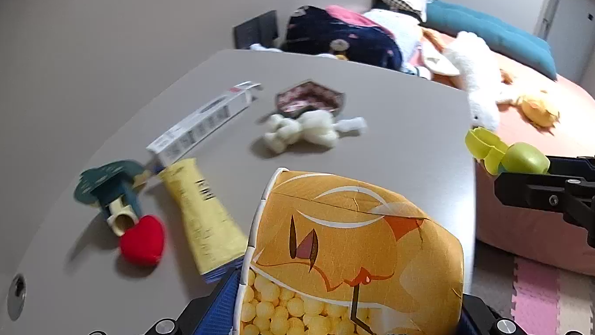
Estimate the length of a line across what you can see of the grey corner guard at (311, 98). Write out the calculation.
Physical size ~ 8.3 cm
Edge pixels: (274, 102), (344, 96)
Size in pixels = sqrt((344 - 274)**2 + (102 - 96)**2) = 70 px
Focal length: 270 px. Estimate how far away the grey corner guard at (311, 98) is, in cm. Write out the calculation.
Depth = focal length * physical size / size in pixels = 270 * 8.3 / 70 = 32.0 cm
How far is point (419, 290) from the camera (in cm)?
8.8
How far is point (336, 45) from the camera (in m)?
0.56
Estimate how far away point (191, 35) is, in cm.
37.5
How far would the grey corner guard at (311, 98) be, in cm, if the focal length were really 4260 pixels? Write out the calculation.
Depth = focal length * physical size / size in pixels = 4260 * 8.3 / 70 = 505.1 cm
